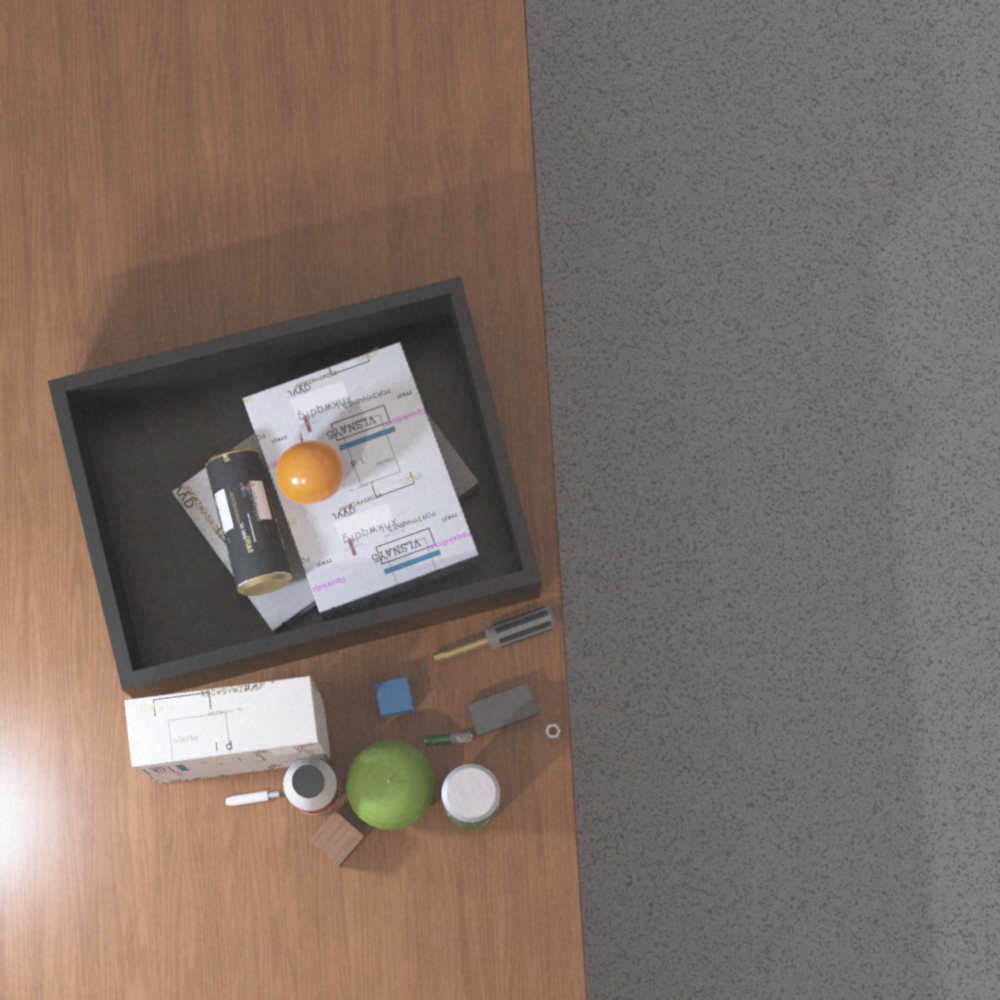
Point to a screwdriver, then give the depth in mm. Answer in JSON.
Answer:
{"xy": [505, 633], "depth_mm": 2740}

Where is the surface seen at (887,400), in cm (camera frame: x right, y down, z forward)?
(46.5, -11.9, 342.8)

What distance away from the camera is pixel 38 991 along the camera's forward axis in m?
2.703

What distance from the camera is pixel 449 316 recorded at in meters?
2.787

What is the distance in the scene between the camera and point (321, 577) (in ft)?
8.879

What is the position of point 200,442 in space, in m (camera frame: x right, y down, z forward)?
(-0.292, -0.056, 2.789)

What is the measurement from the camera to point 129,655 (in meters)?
2.643

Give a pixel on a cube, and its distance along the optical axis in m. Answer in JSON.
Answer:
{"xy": [394, 697], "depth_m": 2.720}

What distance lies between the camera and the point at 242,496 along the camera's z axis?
2691 mm

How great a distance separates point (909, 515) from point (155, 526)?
3.397ft

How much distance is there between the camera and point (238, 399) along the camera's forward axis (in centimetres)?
279.6

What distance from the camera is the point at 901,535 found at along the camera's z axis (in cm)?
340.1

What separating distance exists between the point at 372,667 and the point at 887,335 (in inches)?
38.30

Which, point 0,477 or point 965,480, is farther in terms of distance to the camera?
point 965,480

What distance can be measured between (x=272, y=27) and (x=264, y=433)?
431 mm

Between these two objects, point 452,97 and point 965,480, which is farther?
point 965,480

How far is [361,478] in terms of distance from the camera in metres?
2.723

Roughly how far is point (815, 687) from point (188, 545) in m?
0.918

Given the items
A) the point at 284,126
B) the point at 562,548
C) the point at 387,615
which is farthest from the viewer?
the point at 562,548
